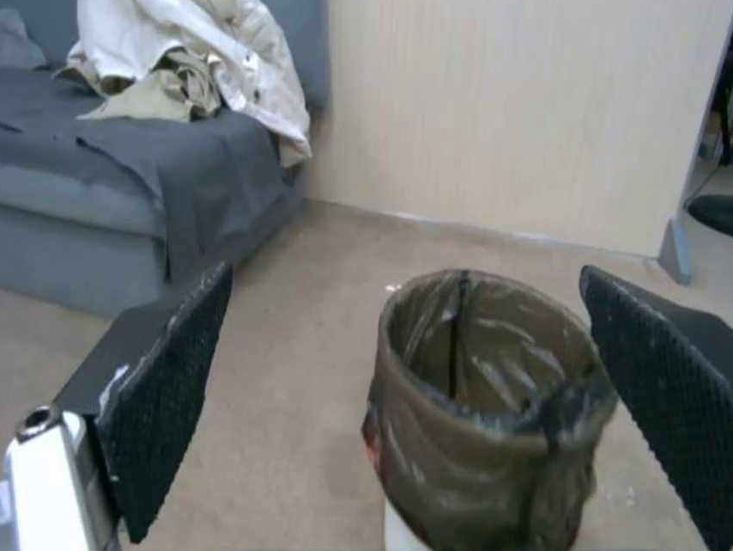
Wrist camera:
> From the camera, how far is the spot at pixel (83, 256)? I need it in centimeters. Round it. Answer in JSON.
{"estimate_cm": 83}
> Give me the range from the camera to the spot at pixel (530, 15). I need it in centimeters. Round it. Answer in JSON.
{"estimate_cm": 119}
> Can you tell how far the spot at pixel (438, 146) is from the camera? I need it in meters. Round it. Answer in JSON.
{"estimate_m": 1.35}
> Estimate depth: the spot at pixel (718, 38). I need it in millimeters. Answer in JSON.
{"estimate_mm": 1135}
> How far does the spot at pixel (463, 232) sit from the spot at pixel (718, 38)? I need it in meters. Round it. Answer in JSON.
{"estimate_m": 0.76}
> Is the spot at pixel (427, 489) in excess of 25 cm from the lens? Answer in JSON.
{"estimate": true}
